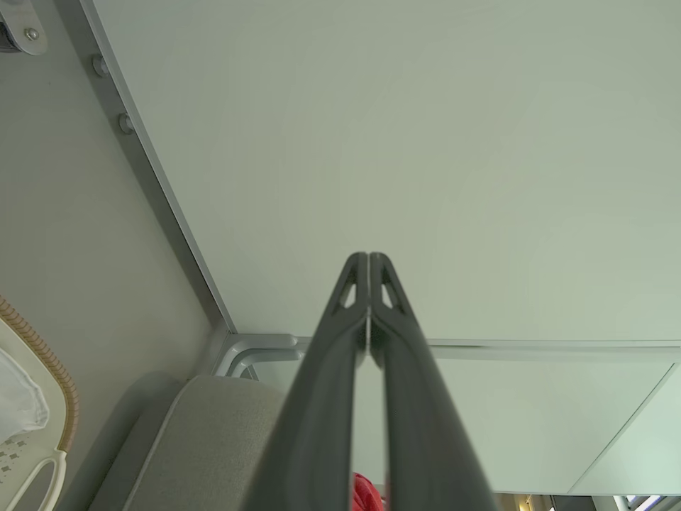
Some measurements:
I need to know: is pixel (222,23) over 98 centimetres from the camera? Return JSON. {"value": false}
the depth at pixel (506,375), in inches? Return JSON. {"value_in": 33.8}
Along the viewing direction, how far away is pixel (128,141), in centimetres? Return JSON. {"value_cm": 66.7}
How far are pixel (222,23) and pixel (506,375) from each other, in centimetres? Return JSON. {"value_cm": 93.5}
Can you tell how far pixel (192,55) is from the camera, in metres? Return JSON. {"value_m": 0.508}
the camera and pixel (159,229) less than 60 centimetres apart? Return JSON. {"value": false}
